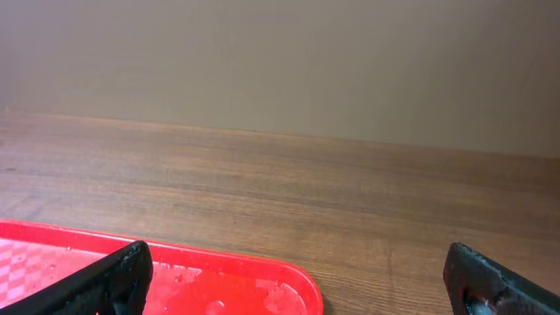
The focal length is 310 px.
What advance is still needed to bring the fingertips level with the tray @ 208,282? 5.6 in
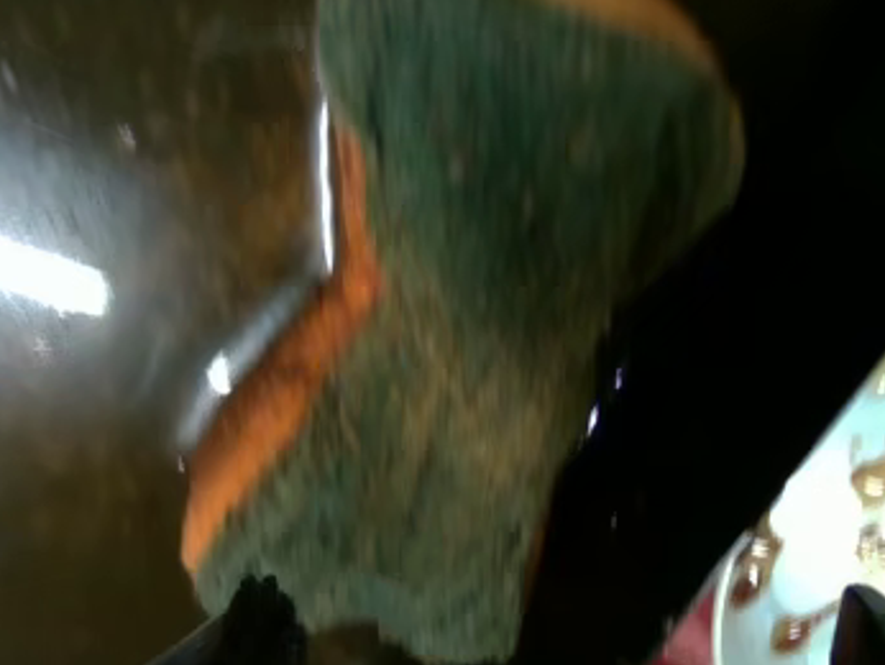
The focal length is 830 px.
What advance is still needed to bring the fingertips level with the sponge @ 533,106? 0.4 in
